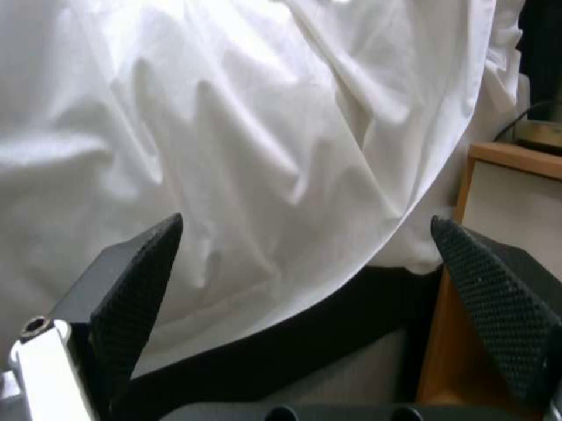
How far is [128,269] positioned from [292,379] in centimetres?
35.1

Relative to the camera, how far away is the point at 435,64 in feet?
0.801

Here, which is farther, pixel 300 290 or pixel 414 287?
pixel 414 287

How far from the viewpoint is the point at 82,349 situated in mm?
71

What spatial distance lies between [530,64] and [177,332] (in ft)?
2.223

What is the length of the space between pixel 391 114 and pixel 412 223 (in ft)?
0.699

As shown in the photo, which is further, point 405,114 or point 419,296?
point 419,296

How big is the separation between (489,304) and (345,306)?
0.310 m

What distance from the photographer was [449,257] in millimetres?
108

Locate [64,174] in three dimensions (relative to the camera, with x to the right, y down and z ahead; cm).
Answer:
(-11.9, -1.5, 15.6)

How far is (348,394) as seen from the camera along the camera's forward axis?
0.473 metres

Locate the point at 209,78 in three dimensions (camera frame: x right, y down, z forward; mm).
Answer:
(-47, -66, 189)

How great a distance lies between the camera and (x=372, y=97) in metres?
0.234

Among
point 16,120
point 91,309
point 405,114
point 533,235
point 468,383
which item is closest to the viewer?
point 91,309

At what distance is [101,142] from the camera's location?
0.534ft

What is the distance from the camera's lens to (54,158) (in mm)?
152

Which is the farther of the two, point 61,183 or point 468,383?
point 468,383

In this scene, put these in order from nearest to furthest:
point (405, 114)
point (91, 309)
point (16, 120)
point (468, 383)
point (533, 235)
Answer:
point (91, 309) < point (16, 120) < point (405, 114) < point (533, 235) < point (468, 383)

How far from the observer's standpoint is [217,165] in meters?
0.198

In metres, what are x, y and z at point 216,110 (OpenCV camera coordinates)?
(-0.043, -0.050, 0.192)

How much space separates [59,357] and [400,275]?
431 mm

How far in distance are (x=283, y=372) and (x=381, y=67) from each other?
11.61 inches

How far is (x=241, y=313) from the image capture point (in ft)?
0.782
